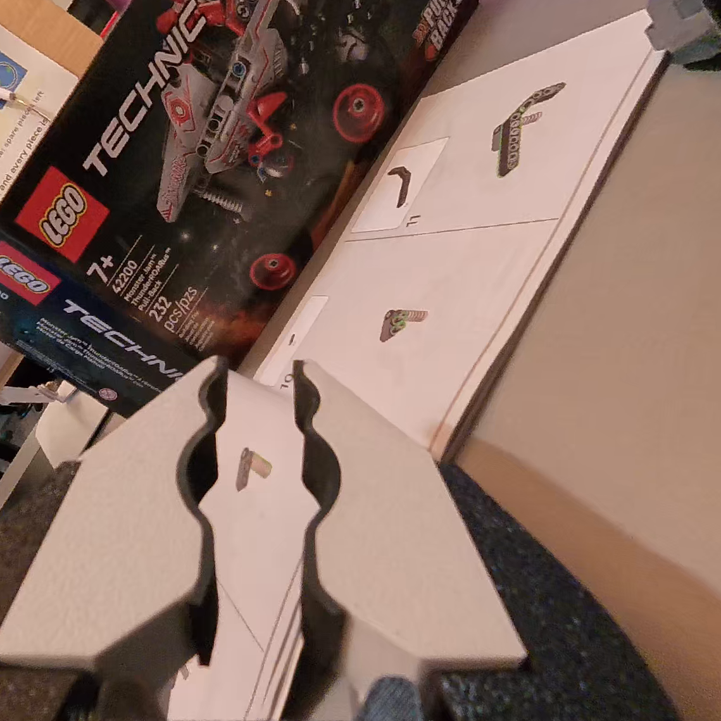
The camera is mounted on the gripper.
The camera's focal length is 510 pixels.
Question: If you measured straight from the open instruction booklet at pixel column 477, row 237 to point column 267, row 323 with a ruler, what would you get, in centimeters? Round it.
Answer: 13 cm.

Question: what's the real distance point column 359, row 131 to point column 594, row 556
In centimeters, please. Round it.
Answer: 25 cm.

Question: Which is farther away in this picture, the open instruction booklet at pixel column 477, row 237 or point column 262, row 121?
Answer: Point column 262, row 121.

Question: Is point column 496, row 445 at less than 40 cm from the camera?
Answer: Yes.

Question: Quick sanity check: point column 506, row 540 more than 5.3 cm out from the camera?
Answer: Yes.

